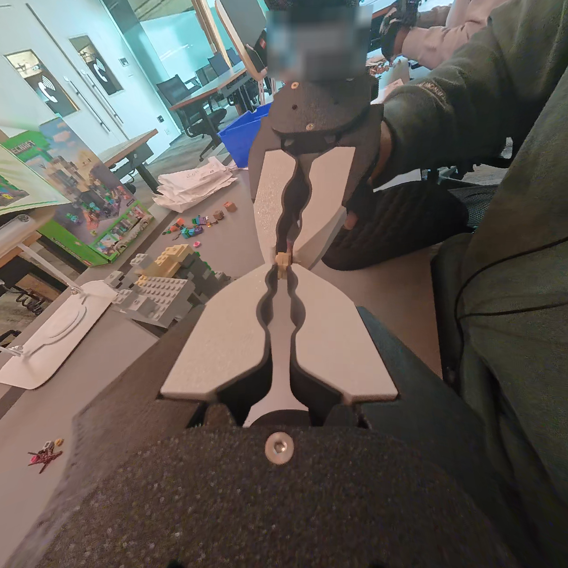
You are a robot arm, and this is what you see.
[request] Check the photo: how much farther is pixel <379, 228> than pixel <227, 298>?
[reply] By about 20.6 cm.
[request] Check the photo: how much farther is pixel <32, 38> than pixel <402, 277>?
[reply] By about 327.5 cm.
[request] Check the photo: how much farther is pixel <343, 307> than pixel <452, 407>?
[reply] By about 3.3 cm.
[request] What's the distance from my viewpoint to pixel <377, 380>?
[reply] It's about 6.7 cm away.
